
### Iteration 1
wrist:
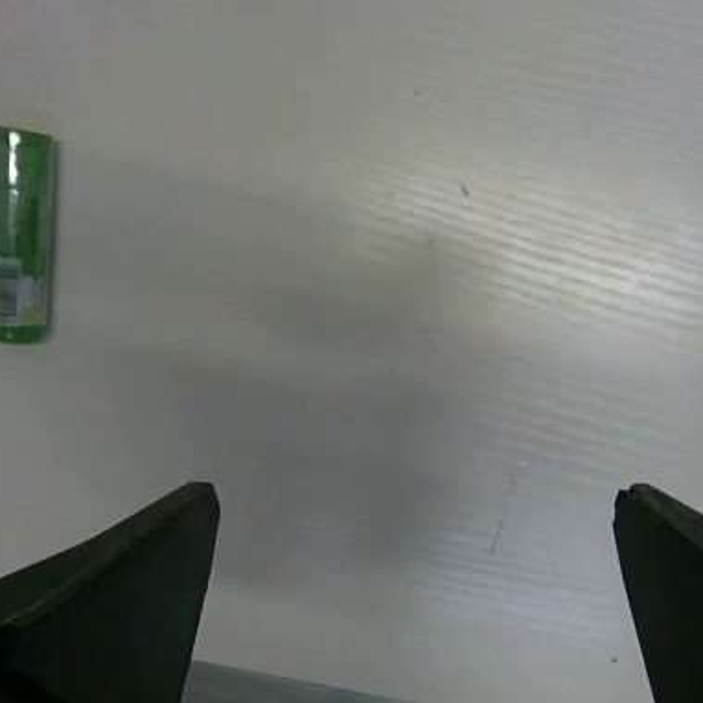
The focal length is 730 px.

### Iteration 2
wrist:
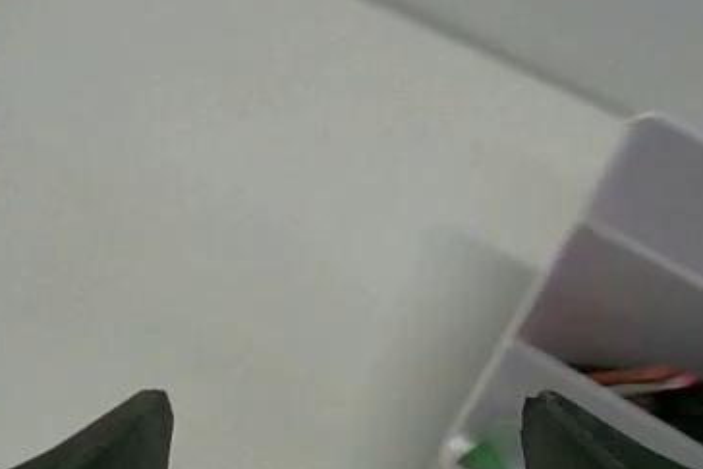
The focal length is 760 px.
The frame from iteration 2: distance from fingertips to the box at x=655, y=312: 192 millimetres.
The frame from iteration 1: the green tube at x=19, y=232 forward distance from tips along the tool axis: 107 millimetres.
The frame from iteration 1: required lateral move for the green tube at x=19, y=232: Left.
